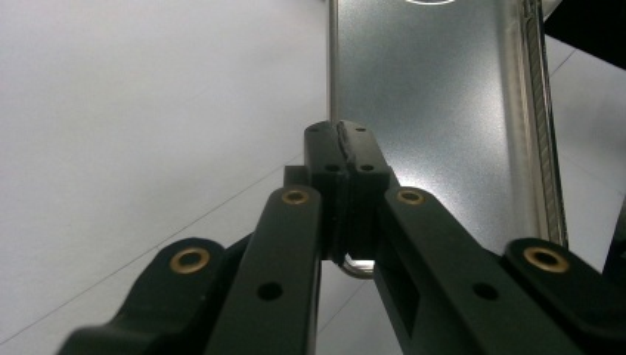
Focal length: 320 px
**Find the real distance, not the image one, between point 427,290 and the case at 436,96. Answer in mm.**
127 mm

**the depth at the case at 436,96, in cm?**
16.2 cm

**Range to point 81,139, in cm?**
21.0 cm

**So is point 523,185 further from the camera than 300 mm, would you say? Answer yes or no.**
no

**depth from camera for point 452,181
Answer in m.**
0.145 m

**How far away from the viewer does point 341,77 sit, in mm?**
163 mm

